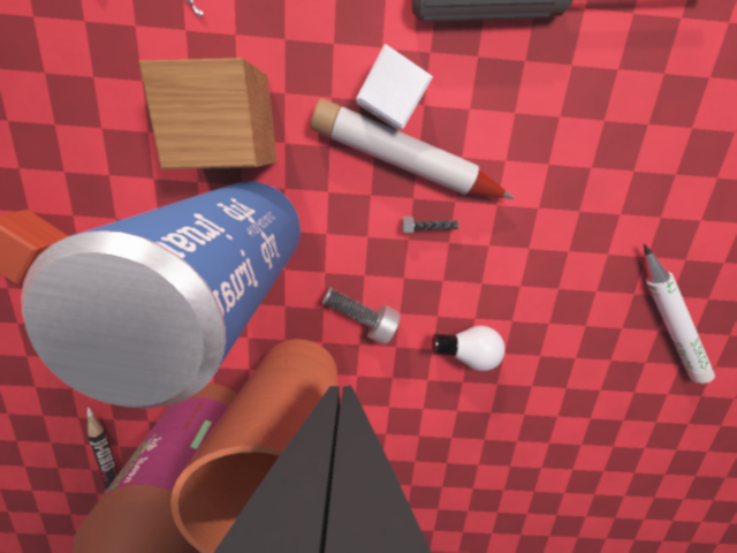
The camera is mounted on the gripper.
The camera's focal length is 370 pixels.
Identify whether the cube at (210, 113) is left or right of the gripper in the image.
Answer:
Left.
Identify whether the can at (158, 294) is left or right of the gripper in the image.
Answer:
Left.
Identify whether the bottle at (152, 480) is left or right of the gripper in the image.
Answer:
Left.
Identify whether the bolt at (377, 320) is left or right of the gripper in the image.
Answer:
Right.
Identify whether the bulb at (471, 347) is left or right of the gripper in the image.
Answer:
Right.
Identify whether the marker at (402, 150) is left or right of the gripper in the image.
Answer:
Right.
